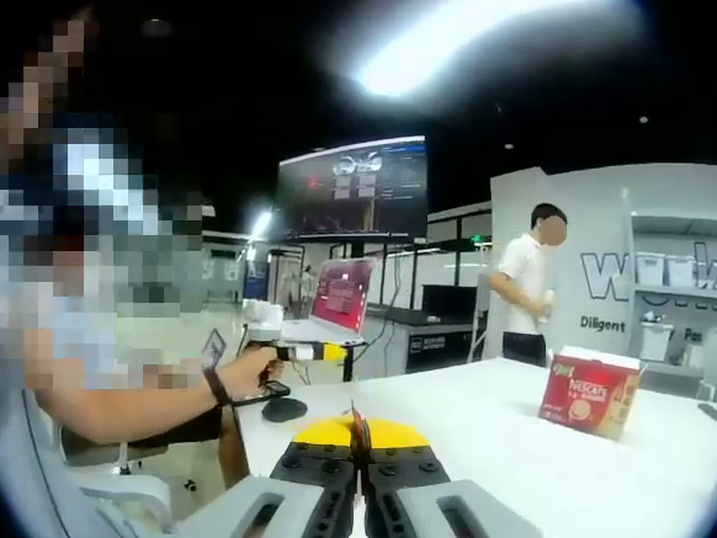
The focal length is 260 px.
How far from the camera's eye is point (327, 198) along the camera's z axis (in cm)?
86.5

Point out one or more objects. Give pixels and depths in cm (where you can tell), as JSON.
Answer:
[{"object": "coffee box", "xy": [587, 397]}, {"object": "table", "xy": [506, 445], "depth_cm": 36.2}, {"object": "large monitor", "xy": [351, 191], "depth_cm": 82.3}]

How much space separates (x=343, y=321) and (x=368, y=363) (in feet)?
6.625

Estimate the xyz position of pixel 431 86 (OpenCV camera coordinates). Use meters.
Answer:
(0.594, -1.542, 1.719)

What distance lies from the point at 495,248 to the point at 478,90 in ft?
5.893

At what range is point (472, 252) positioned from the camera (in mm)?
3787

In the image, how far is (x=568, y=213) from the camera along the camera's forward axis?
208.8 cm

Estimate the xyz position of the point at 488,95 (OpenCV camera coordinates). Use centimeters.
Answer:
(106.4, -149.4, 162.1)

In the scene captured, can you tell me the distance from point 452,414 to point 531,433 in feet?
0.674

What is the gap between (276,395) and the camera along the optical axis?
550mm

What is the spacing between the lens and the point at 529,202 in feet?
7.891

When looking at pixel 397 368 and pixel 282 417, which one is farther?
pixel 397 368

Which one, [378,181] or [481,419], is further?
[378,181]

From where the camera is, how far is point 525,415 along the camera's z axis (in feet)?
1.571

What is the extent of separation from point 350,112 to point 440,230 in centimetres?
280.9

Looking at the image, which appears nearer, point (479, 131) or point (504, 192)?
point (479, 131)

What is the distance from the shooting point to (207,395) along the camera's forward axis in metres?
0.339

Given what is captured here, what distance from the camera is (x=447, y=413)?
531 mm
